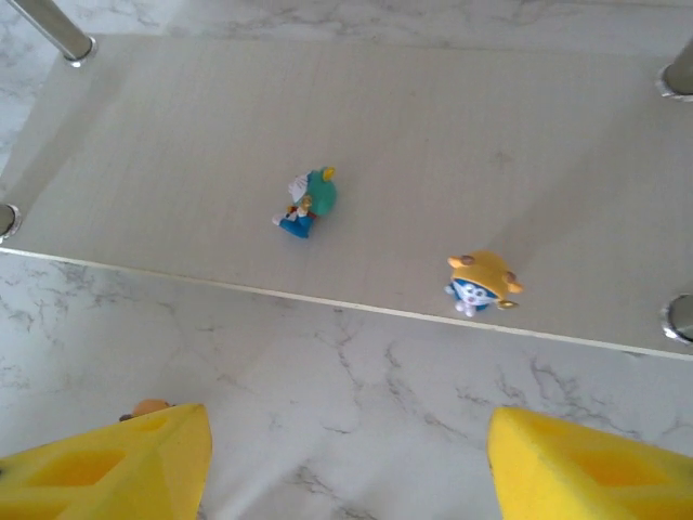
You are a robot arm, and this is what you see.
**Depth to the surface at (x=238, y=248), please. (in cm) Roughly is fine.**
Depth: 28cm.

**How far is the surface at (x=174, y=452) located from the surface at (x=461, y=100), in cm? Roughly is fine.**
Roughly 29cm in a straight line.

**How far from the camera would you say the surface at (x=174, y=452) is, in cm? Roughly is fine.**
That's 8cm.

